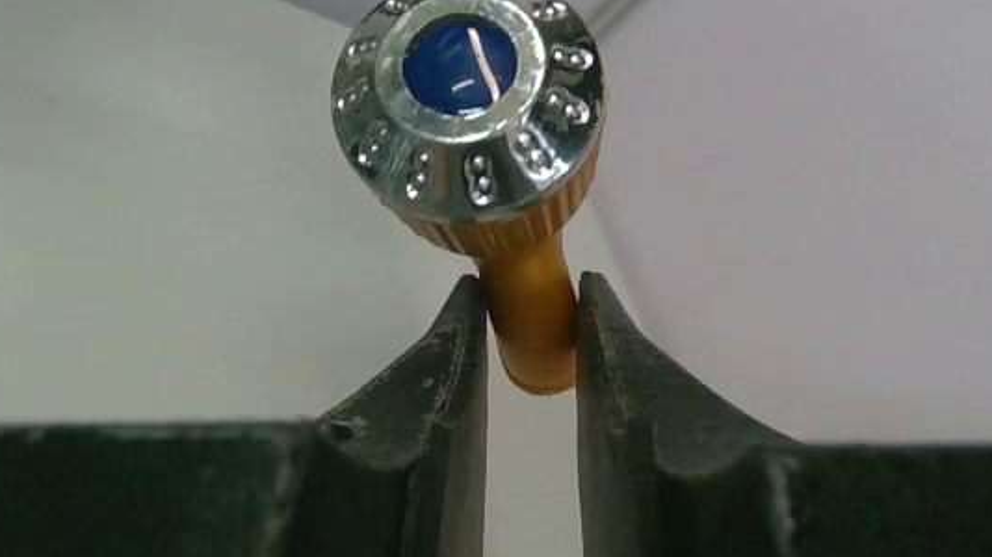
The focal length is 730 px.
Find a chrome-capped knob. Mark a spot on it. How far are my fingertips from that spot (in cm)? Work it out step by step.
Where the fingertips would meet: at (535, 288), depth ≈ 14.9 cm
Chrome-capped knob: at (467, 84), depth ≈ 9.7 cm
Forward = object depth - fingertip depth = 9.7 - 14.9 = -5.2 cm
Right of the fingertips ≈ -0.8 cm
Down from the fingertips ≈ -3.3 cm
Straight-line distance = √(forward² + right² + down²) = √((-5.2)² + (-0.8)² + (-3.3)²) = 6.2 cm
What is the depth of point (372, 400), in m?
0.085
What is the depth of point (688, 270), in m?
0.834
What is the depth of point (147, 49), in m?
0.588
